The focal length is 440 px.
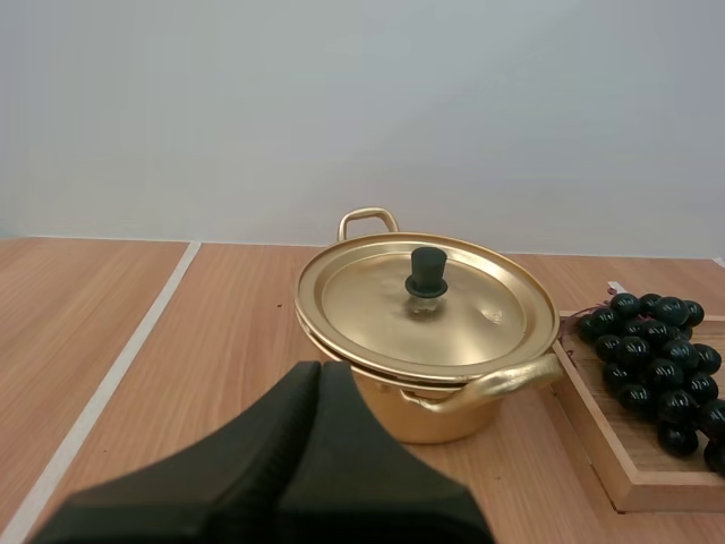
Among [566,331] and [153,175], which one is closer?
[566,331]

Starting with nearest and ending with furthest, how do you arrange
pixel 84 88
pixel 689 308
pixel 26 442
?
pixel 26 442 < pixel 689 308 < pixel 84 88

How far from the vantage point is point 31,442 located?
26.2 centimetres

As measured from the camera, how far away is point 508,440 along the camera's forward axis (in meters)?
0.283

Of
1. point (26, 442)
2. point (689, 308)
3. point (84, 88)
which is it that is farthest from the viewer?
point (84, 88)

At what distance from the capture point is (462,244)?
35.5 cm

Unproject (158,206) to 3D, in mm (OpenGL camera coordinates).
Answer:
(-229, 67, -472)

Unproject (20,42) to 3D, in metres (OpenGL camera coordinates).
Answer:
(-0.310, 0.201, -0.388)

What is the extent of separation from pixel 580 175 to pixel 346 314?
33.5 centimetres

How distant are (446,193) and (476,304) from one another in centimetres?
21.7

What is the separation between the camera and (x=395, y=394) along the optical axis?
23.9 cm

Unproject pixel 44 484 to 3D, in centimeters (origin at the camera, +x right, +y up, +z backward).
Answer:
(-17.9, -11.9, -24.0)

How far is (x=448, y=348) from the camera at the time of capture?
0.247 metres

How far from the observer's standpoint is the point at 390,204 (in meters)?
0.479

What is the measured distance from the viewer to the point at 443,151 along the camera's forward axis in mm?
450

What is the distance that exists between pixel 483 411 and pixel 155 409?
21.1 centimetres

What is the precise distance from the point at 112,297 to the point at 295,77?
262 millimetres

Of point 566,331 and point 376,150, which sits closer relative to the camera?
point 566,331

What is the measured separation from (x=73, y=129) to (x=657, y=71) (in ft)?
1.868

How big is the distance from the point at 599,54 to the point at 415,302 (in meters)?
0.316

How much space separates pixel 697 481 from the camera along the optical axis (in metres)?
0.238

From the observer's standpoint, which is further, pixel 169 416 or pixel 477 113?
pixel 477 113

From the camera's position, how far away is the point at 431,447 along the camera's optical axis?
27.6 centimetres
